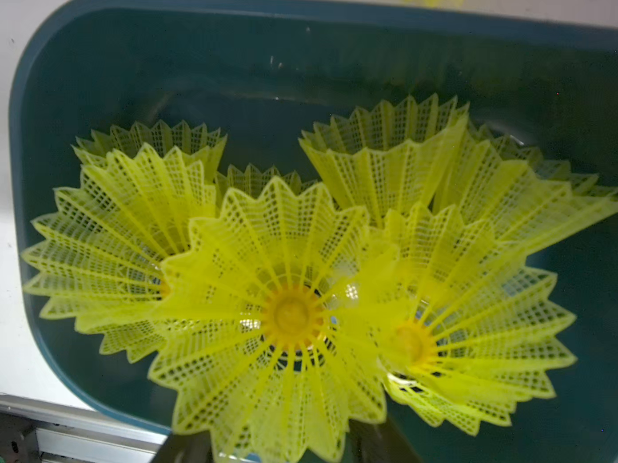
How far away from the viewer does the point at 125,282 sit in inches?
4.40

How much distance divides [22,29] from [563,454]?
1.081 feet

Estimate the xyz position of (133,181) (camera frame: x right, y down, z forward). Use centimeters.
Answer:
(-7.1, -1.9, 11.3)

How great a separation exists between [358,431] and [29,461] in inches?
11.82

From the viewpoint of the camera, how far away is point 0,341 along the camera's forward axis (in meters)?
0.205

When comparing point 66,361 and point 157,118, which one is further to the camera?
point 157,118

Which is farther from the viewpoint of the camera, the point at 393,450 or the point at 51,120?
the point at 51,120

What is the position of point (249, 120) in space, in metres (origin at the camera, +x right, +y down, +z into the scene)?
(-0.033, -0.056, 0.158)

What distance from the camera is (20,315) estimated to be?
199mm

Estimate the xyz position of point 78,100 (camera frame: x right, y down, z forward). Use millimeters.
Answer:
(-101, -53, 119)

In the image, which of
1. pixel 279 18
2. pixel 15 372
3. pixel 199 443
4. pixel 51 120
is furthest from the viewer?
pixel 15 372

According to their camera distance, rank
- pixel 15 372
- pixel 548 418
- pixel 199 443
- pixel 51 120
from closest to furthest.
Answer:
pixel 199 443, pixel 51 120, pixel 548 418, pixel 15 372

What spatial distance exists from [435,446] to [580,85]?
14.7 cm

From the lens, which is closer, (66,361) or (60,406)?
(66,361)

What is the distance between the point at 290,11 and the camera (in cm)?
9.0

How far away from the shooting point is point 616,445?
0.118 m

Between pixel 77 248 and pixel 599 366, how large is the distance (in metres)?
0.203

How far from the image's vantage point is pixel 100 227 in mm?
113

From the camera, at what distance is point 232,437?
7.2 centimetres

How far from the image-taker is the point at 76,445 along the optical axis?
0.728 feet

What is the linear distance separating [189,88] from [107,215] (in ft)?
0.263

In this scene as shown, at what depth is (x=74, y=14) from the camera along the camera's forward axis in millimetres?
94

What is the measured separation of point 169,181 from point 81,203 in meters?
0.035
